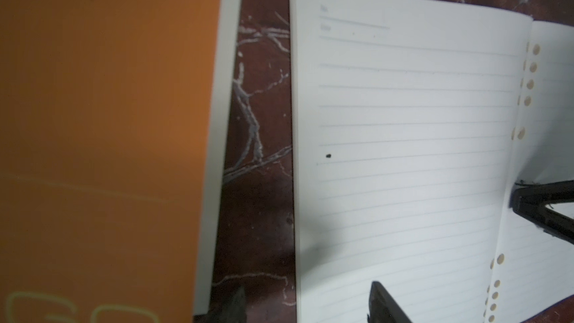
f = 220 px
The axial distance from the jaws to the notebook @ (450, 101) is 65 mm.
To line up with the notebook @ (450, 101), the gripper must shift right.
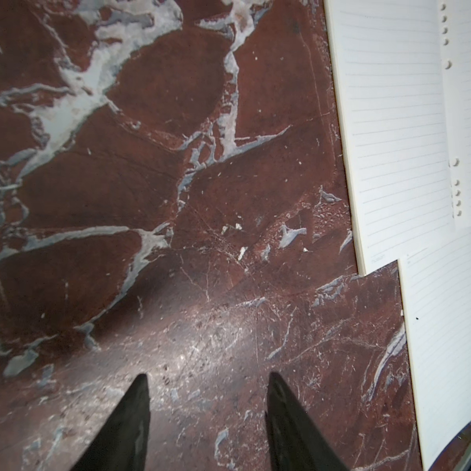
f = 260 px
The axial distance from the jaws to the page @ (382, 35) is 193 mm.
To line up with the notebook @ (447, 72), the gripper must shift right.
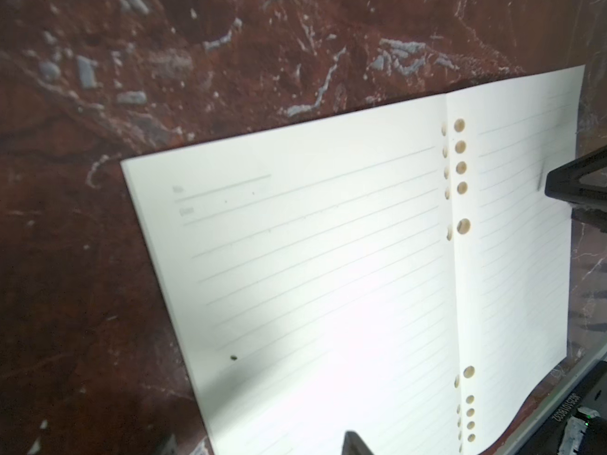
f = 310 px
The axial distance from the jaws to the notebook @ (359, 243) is 65 mm.
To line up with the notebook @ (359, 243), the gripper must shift right.
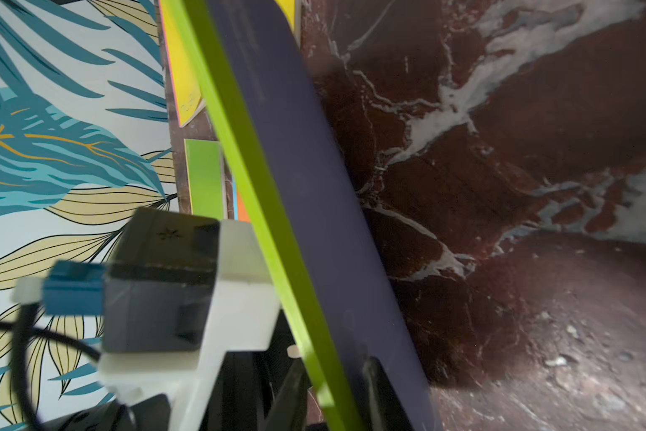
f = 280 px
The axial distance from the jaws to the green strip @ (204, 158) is 322 mm.
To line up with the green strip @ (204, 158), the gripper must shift left.
